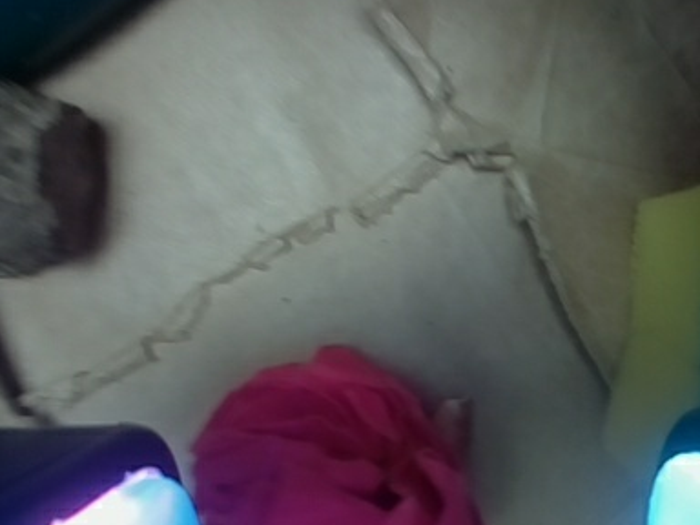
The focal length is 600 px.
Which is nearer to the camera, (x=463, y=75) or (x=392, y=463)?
(x=392, y=463)

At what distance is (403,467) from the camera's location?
0.324 feet

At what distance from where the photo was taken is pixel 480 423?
13.0 cm

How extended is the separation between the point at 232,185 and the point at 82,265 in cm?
3.5

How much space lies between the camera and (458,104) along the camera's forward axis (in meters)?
0.126

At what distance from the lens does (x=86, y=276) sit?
126mm

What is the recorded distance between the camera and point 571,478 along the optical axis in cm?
13.2

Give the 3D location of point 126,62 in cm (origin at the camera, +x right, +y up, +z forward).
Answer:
(-4.6, 4.1, 12.5)

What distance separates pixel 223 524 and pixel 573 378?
81mm

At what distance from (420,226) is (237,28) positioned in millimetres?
56

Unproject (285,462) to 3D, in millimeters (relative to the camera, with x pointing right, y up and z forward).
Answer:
(-10, -31, 93)

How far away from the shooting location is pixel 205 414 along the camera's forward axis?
0.128 m

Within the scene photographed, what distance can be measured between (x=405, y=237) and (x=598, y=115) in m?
0.051

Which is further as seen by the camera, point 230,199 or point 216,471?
point 230,199

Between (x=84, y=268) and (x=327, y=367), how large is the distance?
0.055 metres

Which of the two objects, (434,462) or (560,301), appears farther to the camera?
(560,301)

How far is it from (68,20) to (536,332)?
0.113 m

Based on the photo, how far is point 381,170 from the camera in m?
0.127

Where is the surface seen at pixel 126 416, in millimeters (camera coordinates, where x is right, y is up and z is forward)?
(-46, -32, 127)

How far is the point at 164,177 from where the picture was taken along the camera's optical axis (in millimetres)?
126

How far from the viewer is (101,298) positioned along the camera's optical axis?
12.6 centimetres
